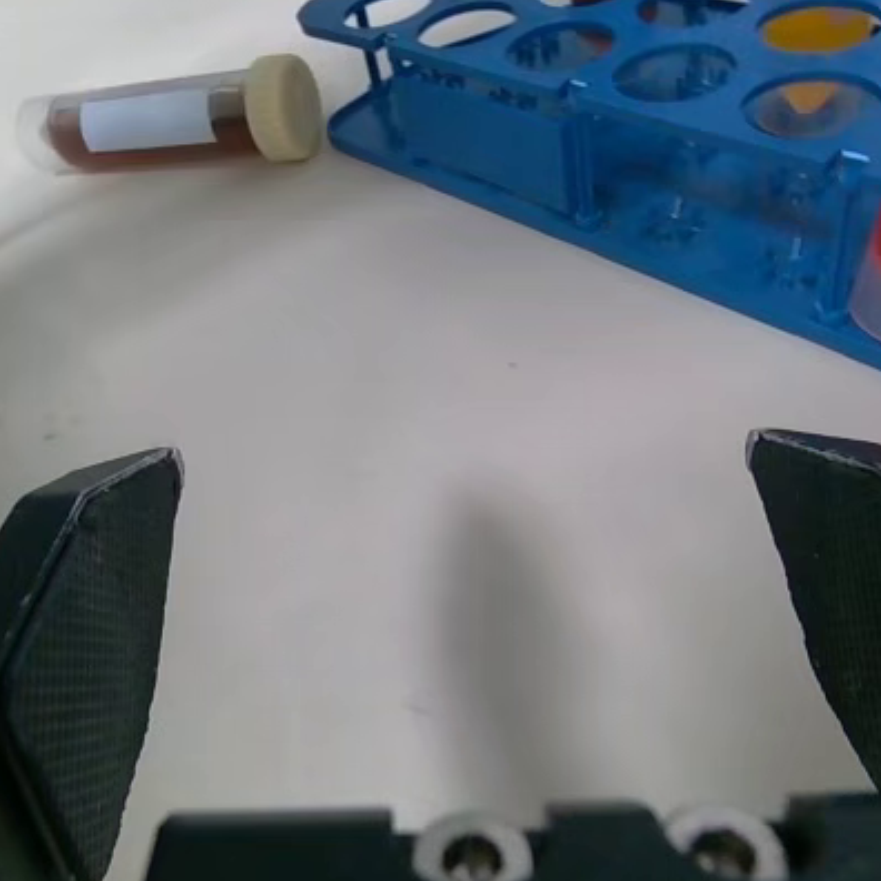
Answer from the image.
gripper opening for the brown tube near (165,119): 3 centimetres
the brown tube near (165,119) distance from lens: 29 centimetres
